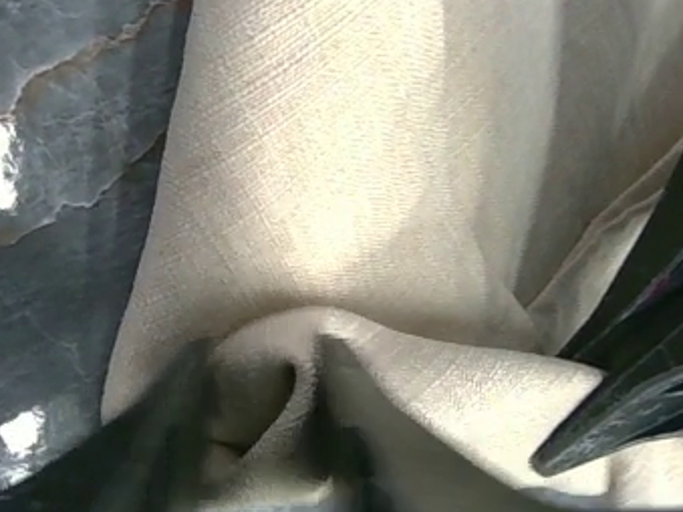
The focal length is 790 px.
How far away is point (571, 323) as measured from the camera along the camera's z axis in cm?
22.8

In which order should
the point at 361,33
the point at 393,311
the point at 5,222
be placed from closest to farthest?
the point at 5,222, the point at 361,33, the point at 393,311

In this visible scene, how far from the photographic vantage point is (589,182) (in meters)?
0.234

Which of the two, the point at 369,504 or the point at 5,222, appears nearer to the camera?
the point at 369,504

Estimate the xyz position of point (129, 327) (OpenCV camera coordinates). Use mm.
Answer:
(-41, 14, 150)

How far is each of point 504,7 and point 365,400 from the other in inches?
4.70

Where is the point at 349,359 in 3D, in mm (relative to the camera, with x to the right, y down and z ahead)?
(1, 17, 129)

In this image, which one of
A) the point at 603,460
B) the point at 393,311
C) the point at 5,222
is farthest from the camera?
the point at 603,460

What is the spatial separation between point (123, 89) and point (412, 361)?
3.21 inches

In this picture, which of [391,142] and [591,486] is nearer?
[391,142]

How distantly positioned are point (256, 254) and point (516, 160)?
8.7cm

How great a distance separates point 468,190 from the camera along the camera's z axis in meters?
0.197

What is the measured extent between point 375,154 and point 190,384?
72mm

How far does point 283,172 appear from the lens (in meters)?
0.152

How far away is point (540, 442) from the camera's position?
213mm

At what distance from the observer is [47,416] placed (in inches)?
5.67

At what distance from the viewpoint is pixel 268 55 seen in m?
0.144

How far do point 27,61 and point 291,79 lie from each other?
0.156ft

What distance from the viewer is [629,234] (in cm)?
23.3

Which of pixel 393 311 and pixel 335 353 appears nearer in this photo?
pixel 335 353

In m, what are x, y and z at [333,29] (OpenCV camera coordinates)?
(-0.002, -0.043, 0.151)

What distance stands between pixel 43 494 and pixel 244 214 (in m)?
0.082

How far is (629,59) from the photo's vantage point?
0.233m
